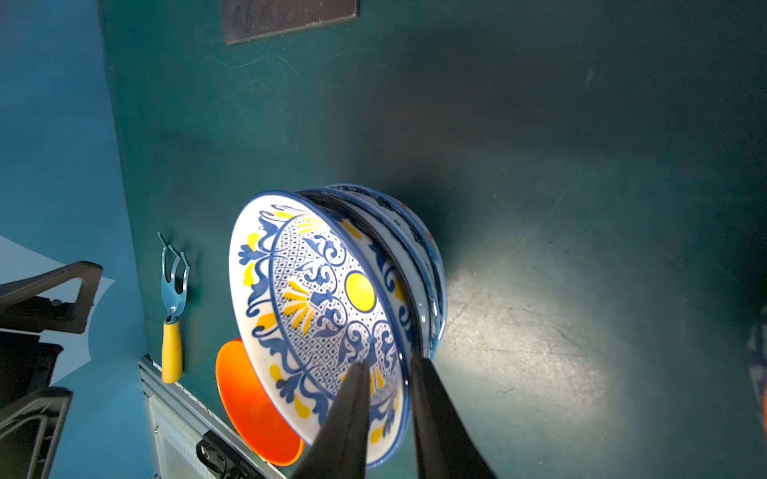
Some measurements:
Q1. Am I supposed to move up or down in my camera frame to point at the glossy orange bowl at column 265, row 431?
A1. Down

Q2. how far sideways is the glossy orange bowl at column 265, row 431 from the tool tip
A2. 120 mm left

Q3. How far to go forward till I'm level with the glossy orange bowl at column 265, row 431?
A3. 90 mm

